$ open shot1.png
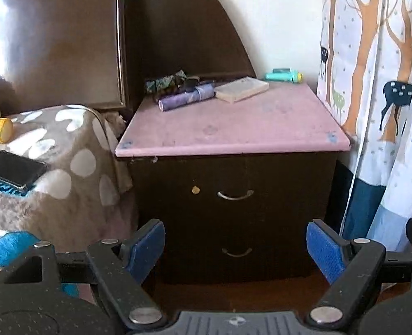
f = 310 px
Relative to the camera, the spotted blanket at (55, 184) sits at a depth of 19.8 inches.
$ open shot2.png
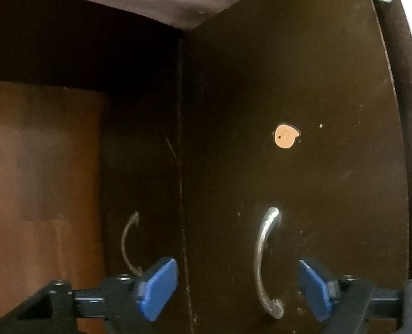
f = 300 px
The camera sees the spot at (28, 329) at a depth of 2.2 inches.
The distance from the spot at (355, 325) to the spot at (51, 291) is 3.6 inches.
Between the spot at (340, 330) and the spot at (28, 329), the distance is 3.1 inches.
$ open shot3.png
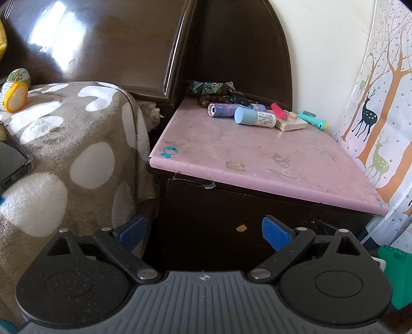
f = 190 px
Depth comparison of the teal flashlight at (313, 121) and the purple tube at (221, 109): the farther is the teal flashlight.
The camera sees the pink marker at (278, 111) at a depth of 17.7 inches.
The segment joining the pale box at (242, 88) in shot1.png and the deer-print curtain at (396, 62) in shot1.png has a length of 16.3 inches.
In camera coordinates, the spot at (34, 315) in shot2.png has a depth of 2.8 inches.
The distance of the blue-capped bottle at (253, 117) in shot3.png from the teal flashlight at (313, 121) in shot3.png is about 12.4 inches.
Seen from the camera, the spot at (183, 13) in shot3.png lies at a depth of 11.4 inches.
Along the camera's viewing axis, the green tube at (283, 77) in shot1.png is 34.2 inches out.
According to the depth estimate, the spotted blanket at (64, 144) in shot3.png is 7.1 inches from the camera.
